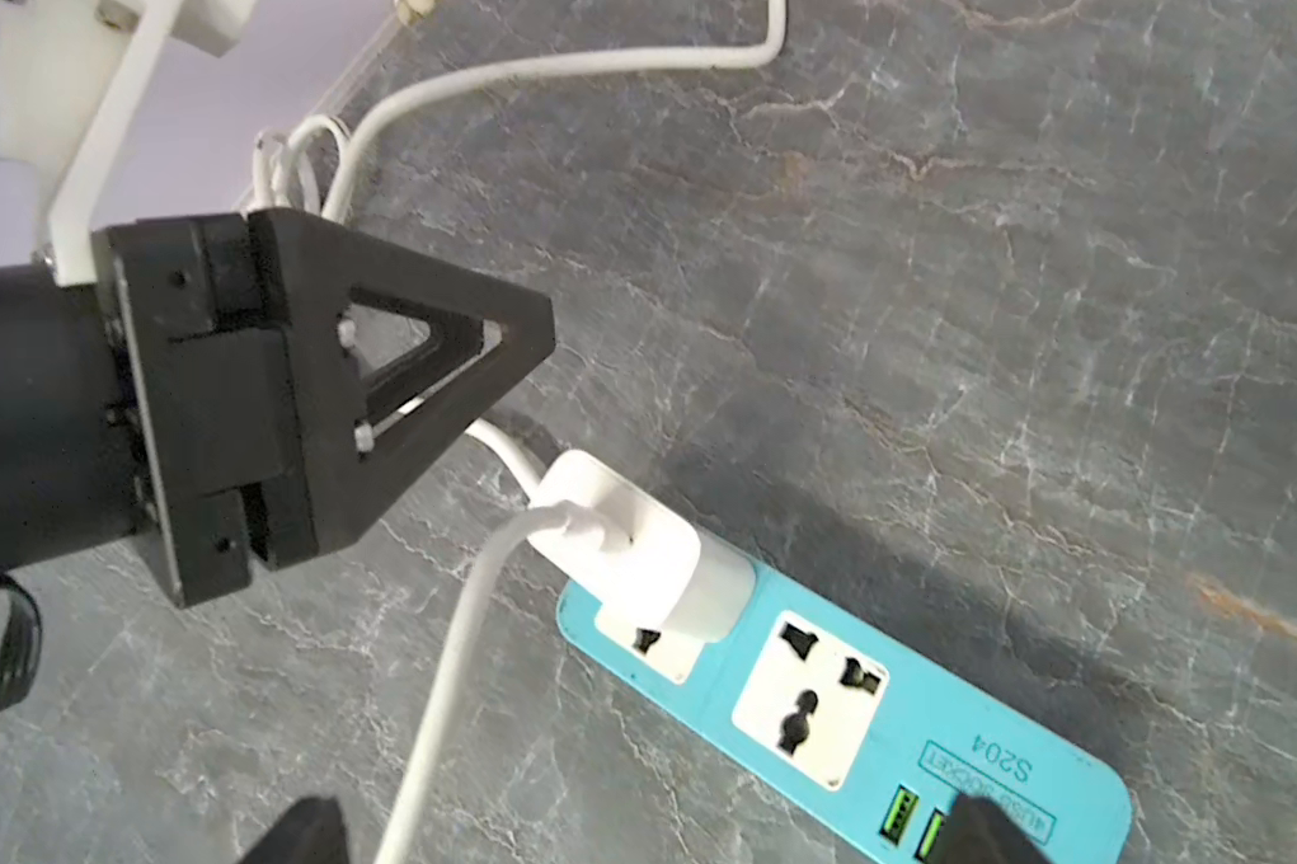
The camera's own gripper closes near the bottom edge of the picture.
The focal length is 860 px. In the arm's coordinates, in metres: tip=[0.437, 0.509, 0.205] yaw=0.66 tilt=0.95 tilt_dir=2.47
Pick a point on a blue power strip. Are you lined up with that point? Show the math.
Blue power strip: pixel (944, 741)
Where the gripper would land if lowered vertically: (822, 832)
Offset right in the picture ≈ 0.036 m
Offset up in the picture ≈ 0.020 m
Picture right, in the arm's axes = (cos(yaw), sin(yaw)) = (cos(0.66), sin(0.66)) = (0.790, 0.613)
Picture up, in the arm's axes = (-sin(yaw), cos(yaw)) = (-0.613, 0.790)
Move = offset right · picture right + offset up · picture up = 0.036 · (0.790, 0.613) + 0.020 · (-0.613, 0.790) = (0.016, 0.038) m
Goal = tip + move = (0.437, 0.509) + (0.016, 0.038) = (0.453, 0.547) m
Length of the move = √(0.016² + 0.038²) = 0.041 m
Lined up (within 0.02 m)? 0.041 ≥ 0.02, so no
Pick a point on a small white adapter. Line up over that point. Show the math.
Small white adapter: pixel (665, 576)
Where the gripper would land if lowered vertically: (822, 832)
Offset right in the picture ≈ -0.026 m
Offset up in the picture ≈ 0.054 m
Picture right, in the arm's axes = (cos(yaw), sin(yaw)) = (cos(0.66), sin(0.66)) = (0.790, 0.613)
Picture up, in the arm's axes = (-sin(yaw), cos(yaw)) = (-0.613, 0.790)
Move = offset right · picture right + offset up · picture up = -0.026 · (0.790, 0.613) + 0.054 · (-0.613, 0.790) = (-0.054, 0.027) m
Goal = tip + move = (0.437, 0.509) + (-0.054, 0.027) = (0.383, 0.536) m
Length of the move = √((-0.054)² + 0.027²) = 0.060 m
Lined up to begin with (within 0.02 m)? 0.060 ≥ 0.02, so no
